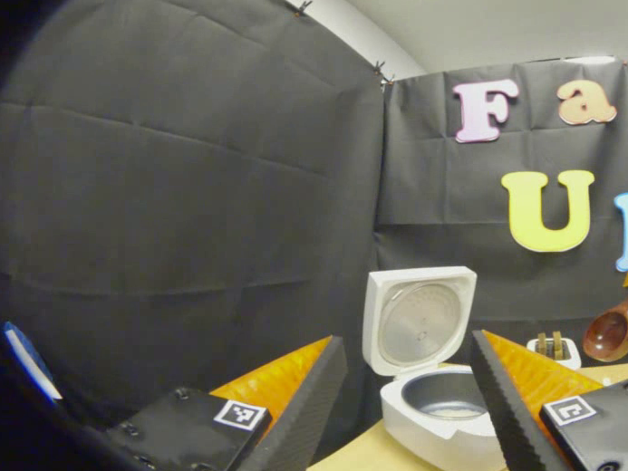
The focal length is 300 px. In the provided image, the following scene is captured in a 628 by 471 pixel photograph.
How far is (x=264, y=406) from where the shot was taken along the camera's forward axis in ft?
0.31

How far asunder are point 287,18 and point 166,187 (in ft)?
2.80

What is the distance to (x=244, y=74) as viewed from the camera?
0.74m

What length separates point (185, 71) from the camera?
0.59 metres

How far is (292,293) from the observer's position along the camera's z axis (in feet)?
3.04

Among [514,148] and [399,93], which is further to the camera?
[399,93]

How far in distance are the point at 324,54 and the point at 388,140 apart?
1.829 ft

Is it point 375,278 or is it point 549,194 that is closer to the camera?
point 375,278

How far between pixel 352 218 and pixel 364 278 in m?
0.28

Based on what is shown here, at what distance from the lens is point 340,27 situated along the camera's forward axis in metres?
2.31

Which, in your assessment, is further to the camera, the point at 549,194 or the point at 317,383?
the point at 549,194

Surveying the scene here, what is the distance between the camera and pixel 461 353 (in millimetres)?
874

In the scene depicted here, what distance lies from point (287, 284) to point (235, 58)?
31.77 inches

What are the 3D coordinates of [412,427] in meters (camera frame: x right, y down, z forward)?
(0.134, 0.395, 0.388)

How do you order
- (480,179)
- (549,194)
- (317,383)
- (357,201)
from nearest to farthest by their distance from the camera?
(317,383) → (549,194) → (480,179) → (357,201)

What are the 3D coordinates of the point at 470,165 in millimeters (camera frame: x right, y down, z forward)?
(607, -316, 983)

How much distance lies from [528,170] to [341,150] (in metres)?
0.74

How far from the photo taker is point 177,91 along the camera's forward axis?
59.1cm

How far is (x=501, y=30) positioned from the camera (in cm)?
177.8

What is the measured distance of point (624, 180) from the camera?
0.53 m

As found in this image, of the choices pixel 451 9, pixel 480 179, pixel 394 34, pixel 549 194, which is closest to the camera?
pixel 549 194

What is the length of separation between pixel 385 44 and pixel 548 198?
320.8 cm

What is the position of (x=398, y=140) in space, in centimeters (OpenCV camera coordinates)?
(37.5, -50.2, 123.4)
